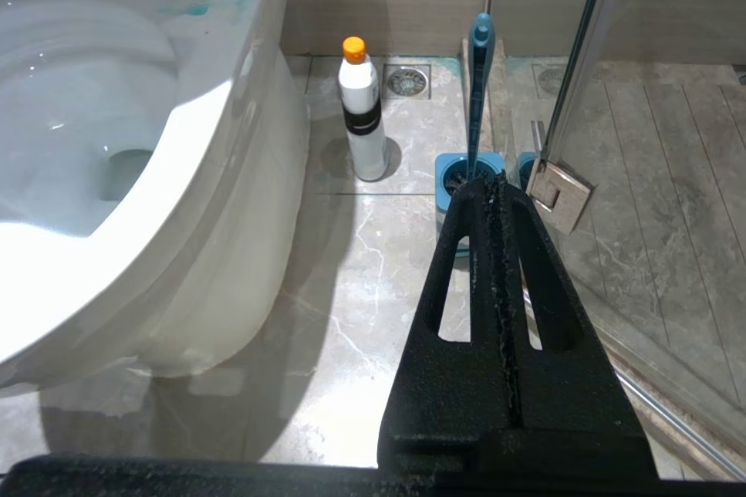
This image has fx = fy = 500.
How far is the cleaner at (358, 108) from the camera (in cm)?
70.3
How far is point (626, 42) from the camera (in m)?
0.347
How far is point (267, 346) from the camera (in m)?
0.707
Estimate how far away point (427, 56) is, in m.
0.963
